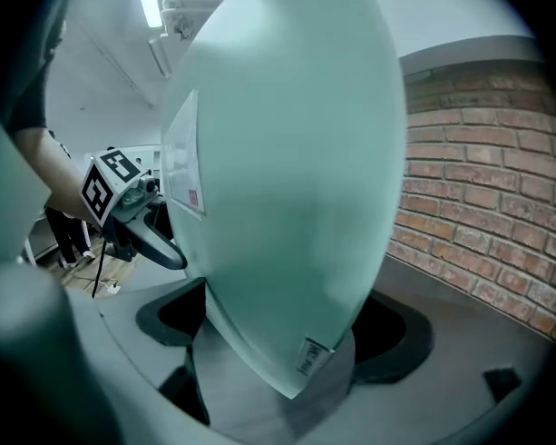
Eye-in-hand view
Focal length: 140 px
depth separation point (153, 242) to point (150, 195):
3.7 cm
depth separation point (182, 260) to point (151, 203):
2.6 cm
depth separation point (160, 198) to point (393, 278):
12.6 cm
depth at point (155, 236):
13.3 cm
Euclidean point (155, 236)–point (182, 260):
4.6 cm
Distance (point (393, 278), point (160, 198)):
57.6 cm
